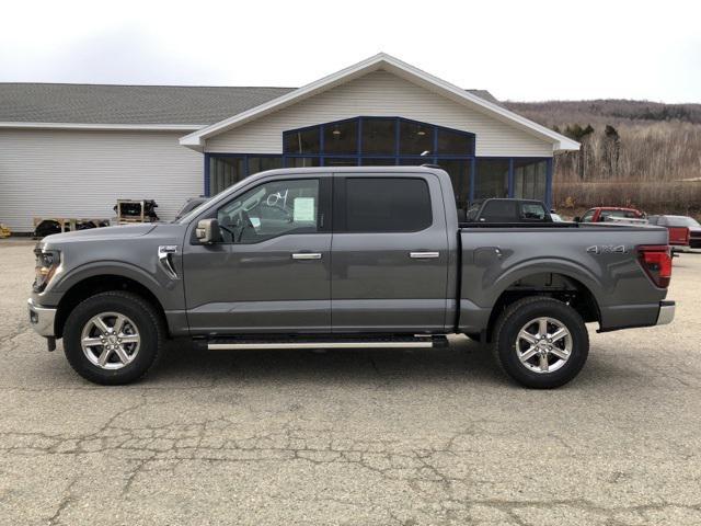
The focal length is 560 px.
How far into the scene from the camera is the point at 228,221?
4906 mm

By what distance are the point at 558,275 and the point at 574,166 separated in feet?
243

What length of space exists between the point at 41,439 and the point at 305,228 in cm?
250

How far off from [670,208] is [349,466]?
4717 centimetres

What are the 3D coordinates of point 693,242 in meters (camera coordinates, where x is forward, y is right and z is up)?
(21.19, 12.88, 0.76)

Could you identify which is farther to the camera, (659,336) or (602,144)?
(602,144)

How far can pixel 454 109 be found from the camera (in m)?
18.7

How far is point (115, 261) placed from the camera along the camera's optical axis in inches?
187

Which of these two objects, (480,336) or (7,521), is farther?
(480,336)

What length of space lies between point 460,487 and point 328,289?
6.87ft

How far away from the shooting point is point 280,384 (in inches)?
197

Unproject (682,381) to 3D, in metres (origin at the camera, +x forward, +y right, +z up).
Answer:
(5.20, 3.06, -1.09)

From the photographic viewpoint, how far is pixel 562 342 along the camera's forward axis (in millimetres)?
4953

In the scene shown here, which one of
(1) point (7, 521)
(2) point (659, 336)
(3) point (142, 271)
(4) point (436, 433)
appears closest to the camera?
(1) point (7, 521)

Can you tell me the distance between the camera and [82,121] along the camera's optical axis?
21.5 metres

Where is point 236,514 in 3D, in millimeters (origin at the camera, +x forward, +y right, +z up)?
(2914, -590, -1297)

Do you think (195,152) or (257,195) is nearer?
(257,195)

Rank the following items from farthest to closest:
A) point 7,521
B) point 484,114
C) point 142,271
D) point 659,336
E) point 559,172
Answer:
point 559,172 > point 484,114 > point 659,336 > point 142,271 > point 7,521

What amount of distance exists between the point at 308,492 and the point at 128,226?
10.1 ft

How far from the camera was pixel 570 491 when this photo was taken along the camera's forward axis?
3174 millimetres

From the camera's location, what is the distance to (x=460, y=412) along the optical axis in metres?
4.38

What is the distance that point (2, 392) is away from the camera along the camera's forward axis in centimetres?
475

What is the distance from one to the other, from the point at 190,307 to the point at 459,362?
275 centimetres
